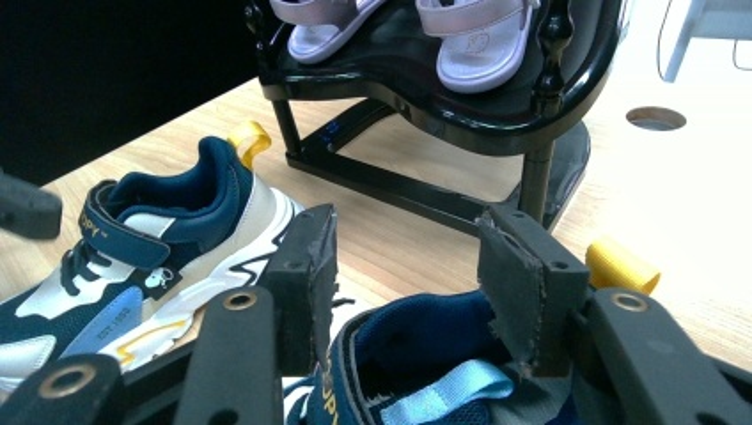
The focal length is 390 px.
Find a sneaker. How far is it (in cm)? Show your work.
Pixel: (183, 232)
Opposite edges: (84, 213), (180, 338)
Span in the image = √((180 - 84)² + (338 - 213)²) = 158 px
True span ≈ 10.1 cm
Depth = focal length · true span / span in the image = 390 · 10.1 / 158 = 24.9 cm
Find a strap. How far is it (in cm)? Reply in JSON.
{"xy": [474, 381], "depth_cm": 15.9}
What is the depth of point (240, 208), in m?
0.254
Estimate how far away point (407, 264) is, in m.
0.284
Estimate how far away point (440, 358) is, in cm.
17.4
